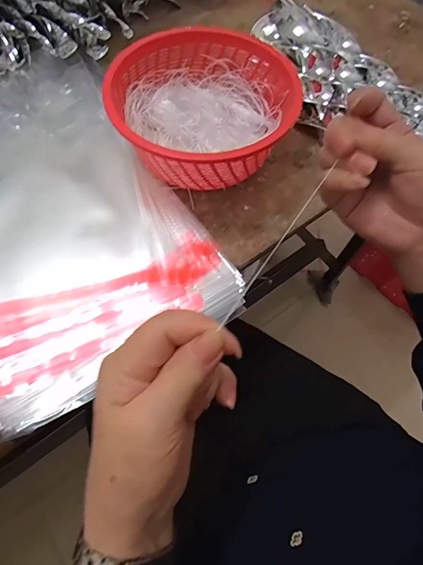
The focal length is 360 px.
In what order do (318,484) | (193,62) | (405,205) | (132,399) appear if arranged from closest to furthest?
(132,399)
(405,205)
(318,484)
(193,62)

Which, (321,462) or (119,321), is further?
(321,462)

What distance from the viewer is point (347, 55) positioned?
44.1 centimetres

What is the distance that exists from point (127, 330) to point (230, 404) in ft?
0.414

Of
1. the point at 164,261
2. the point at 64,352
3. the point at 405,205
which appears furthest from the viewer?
the point at 164,261

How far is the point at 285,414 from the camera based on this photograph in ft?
1.289

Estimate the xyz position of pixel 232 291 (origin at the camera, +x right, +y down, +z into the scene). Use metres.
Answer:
(0.019, 0.008, 0.329)

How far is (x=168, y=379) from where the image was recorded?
18.4 centimetres

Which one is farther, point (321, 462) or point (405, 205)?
point (321, 462)

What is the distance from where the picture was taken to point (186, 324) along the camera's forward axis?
18.8 centimetres

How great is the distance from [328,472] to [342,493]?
2.1 centimetres

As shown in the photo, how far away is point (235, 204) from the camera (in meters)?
0.374

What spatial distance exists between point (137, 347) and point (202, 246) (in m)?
0.164

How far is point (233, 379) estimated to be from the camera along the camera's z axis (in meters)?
0.225

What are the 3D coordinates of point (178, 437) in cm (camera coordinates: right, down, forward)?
(-1.6, 7.7, 17.9)

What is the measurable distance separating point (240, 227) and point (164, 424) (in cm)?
23.0

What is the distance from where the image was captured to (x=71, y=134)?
388 mm

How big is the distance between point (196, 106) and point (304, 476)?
15.74 inches

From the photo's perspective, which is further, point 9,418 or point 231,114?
point 231,114

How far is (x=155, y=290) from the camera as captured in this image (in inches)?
12.36

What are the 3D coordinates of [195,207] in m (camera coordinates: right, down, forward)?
(-0.016, -0.077, 0.370)

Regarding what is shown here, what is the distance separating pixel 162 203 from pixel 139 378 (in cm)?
21.8

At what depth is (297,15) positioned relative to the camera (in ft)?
1.363
